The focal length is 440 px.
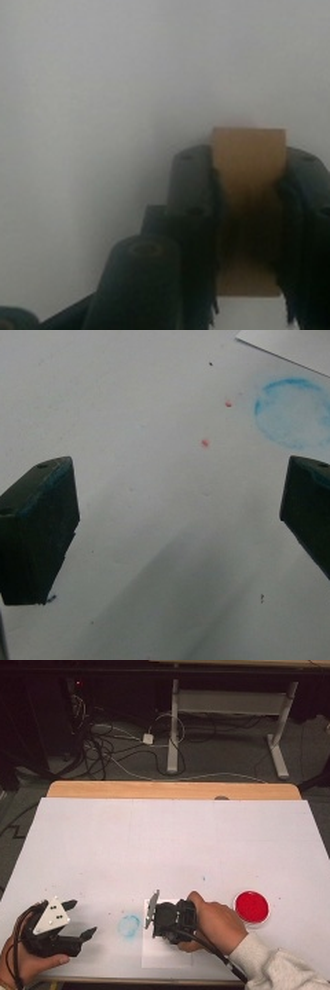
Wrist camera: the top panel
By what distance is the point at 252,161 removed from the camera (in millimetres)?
88

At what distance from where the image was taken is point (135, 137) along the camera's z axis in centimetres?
11.0

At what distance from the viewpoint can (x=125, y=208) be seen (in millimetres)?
111

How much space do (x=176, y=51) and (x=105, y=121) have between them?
0.025m

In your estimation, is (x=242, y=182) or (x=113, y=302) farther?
(x=242, y=182)

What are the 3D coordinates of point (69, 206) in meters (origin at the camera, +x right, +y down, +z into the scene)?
(-0.023, 0.010, 0.110)

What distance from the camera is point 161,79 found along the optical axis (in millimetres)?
109

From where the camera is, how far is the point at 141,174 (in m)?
0.110

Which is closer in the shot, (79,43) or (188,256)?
(188,256)

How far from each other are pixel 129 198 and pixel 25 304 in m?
0.037

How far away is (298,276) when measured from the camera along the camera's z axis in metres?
0.076

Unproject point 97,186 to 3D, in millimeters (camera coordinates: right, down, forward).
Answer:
(-16, 5, 110)

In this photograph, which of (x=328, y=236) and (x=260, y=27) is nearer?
(x=328, y=236)

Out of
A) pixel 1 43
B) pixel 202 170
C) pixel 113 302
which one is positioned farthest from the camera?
pixel 1 43

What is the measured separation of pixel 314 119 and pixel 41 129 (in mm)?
69

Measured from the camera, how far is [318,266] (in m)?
0.073

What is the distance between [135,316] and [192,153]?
5.0 cm

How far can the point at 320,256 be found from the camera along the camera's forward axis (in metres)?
0.072

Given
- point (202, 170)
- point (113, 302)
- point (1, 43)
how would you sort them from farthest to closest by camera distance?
point (1, 43)
point (202, 170)
point (113, 302)

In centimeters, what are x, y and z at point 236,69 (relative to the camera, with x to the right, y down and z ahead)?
(1.8, -2.4, 10.9)

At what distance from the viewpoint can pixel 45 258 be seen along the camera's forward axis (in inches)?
4.37

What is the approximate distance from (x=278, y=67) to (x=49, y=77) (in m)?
0.057
